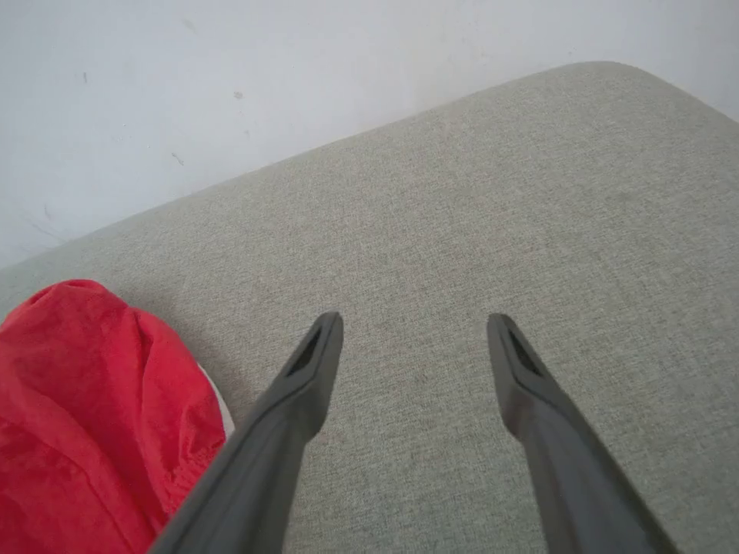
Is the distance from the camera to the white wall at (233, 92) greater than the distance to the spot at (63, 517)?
Yes.

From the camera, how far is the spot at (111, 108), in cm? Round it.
It's about 50 cm away.

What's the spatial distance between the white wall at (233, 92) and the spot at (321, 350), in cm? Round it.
About 51 cm.

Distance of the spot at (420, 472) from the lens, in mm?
Estimated at 174 mm.

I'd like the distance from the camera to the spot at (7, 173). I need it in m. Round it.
Roughly 0.55 m from the viewpoint.

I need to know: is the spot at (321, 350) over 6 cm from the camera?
Yes.

